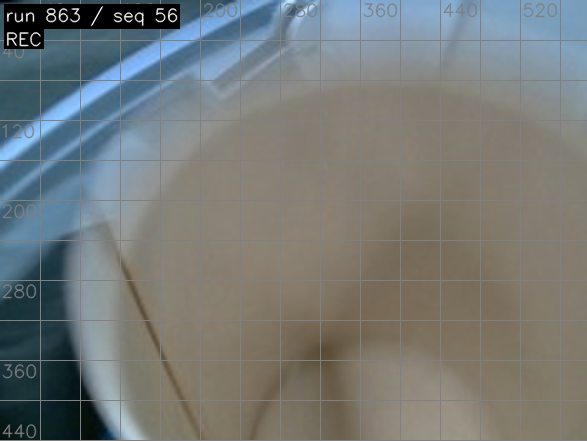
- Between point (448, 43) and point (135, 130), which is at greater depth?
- Point (135, 130).
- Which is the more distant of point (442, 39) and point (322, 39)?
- Point (322, 39).
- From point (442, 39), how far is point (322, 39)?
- 4 cm.
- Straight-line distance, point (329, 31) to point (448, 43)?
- 4 cm.
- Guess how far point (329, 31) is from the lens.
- 16 cm.
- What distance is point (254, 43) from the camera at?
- 16 cm.
